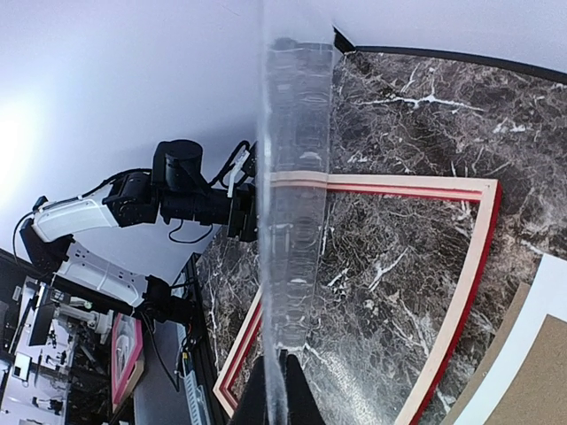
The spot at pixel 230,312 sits 589 millimeters from the camera.
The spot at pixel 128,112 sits 640 millimeters from the camera.
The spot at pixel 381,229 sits 387 millimeters from the camera.
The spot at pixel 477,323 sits 237 millimeters from the camera.
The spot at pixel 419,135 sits 395 millimeters from the camera.
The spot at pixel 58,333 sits 3068 millimeters from the camera.
